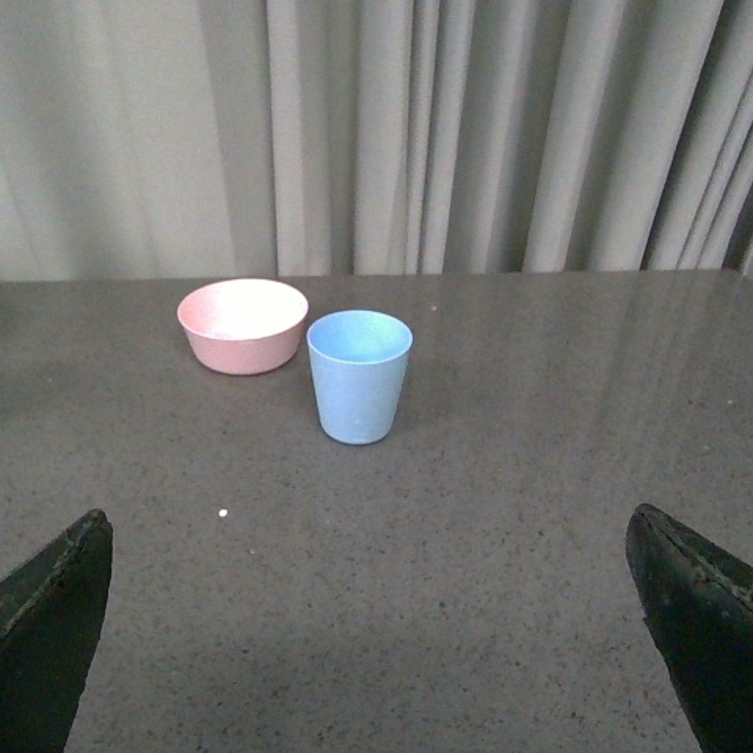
Query: The blue cup at pixel (358, 349): still ahead of the fingertips after they advance 90 cm in the direction they face? Return a boolean.
Result: false
